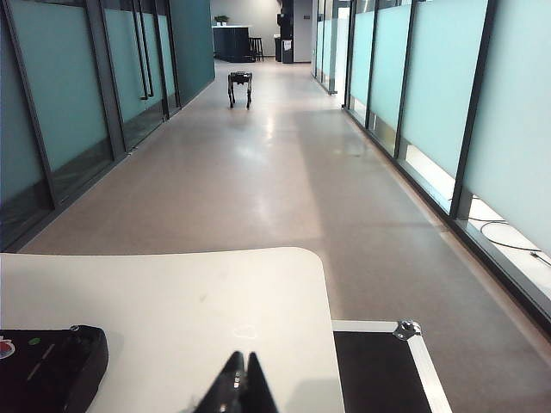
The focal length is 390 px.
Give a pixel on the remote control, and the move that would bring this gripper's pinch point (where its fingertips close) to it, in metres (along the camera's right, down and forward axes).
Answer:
(47, 370), offset (-0.203, 0.114, 0.262)

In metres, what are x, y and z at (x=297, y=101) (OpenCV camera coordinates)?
(0.235, -1.432, 5.424)

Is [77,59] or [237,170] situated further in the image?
[237,170]

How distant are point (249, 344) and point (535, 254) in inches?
73.19

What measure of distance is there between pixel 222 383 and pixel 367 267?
1.784 meters

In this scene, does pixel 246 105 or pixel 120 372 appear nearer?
pixel 120 372

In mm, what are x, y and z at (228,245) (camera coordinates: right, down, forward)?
(-264, 205, 1986)

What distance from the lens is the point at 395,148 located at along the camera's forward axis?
3.083 m

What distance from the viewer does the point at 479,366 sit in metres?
1.283

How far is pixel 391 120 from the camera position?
3.186 meters

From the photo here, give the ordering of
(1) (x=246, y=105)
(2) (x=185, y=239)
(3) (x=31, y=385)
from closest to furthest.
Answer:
(3) (x=31, y=385) < (2) (x=185, y=239) < (1) (x=246, y=105)

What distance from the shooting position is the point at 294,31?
6.648 metres

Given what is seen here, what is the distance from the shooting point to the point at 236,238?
2051 mm

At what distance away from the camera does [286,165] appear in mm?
3108

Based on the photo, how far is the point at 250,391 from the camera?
83 millimetres

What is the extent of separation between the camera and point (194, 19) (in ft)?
17.610

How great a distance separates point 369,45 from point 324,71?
7.277 ft

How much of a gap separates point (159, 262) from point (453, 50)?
6.881 ft
